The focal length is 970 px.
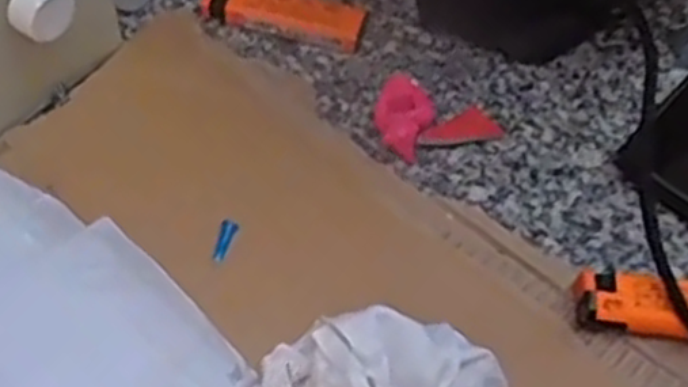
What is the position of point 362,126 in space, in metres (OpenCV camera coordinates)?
(0.009, -0.031, 0.453)

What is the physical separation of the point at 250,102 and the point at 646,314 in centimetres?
19.5

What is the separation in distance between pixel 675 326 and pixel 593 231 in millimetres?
55

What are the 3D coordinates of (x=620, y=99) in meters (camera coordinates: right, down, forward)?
(0.128, -0.044, 0.468)

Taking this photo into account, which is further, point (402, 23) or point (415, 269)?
point (402, 23)

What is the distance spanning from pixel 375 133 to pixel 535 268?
9.4 centimetres

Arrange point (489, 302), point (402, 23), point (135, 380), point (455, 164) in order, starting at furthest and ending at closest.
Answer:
point (402, 23), point (455, 164), point (489, 302), point (135, 380)

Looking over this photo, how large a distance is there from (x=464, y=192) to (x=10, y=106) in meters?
0.208

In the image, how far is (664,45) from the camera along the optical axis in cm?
49.1

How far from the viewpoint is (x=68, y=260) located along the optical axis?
1.260 feet

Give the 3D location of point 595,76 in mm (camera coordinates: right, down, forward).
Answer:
(119, -55, 476)

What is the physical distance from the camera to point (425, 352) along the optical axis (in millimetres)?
355

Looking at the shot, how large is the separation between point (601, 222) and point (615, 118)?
0.188 feet

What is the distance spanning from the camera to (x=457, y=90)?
1.535 ft

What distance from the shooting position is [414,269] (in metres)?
0.410

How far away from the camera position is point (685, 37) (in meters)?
0.492

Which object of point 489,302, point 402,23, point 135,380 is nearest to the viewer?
point 135,380

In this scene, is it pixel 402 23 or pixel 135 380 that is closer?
pixel 135 380

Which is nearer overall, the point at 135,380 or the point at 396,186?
the point at 135,380

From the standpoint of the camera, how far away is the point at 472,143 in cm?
45.1

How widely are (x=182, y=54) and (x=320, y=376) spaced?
0.191 m

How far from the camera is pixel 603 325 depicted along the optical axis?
39.5cm

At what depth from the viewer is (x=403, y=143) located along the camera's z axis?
0.432 metres
